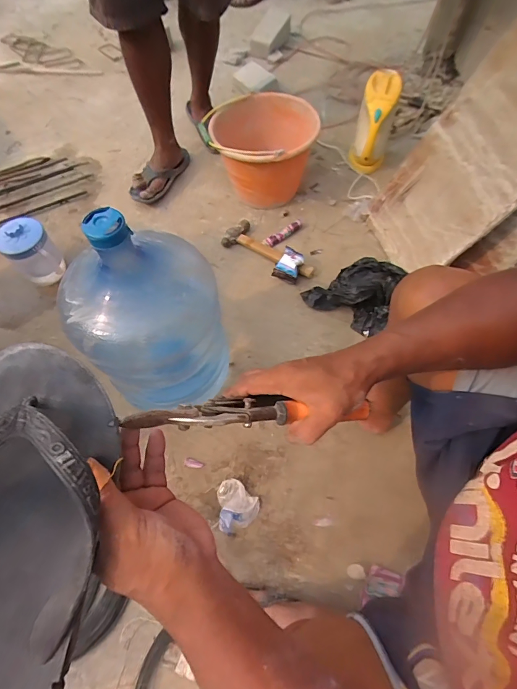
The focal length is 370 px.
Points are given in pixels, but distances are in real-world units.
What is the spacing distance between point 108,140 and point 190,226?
622 millimetres

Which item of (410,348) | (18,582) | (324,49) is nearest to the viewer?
(18,582)

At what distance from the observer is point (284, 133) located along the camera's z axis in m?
1.185

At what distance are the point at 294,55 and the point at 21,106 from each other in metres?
1.234

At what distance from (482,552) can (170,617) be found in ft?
0.810

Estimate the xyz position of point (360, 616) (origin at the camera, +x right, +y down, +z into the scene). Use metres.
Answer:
(0.106, 0.281, 0.385)

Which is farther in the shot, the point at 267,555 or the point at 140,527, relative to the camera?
the point at 267,555

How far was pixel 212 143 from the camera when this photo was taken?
1.026 m

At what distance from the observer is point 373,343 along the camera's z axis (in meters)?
0.357

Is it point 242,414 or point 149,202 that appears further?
point 149,202

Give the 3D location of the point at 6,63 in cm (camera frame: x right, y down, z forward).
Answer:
(-122.2, -136.3, 180.5)

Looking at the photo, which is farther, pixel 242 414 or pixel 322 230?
pixel 322 230

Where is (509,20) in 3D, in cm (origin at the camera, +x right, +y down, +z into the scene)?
(85.9, -111.0, 127.6)

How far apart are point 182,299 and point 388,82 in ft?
3.217

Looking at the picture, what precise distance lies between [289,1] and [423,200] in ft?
5.673

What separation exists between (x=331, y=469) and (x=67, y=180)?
4.250 ft

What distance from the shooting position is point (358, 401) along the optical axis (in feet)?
1.099

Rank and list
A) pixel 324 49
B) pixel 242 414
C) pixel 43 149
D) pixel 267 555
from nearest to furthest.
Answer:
pixel 242 414, pixel 267 555, pixel 43 149, pixel 324 49

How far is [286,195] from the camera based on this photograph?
1.157 meters

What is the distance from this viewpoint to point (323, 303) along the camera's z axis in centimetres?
100.1

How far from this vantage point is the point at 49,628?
0.220 metres

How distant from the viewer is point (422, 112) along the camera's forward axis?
132.3 centimetres

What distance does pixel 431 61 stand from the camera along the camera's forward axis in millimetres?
1381
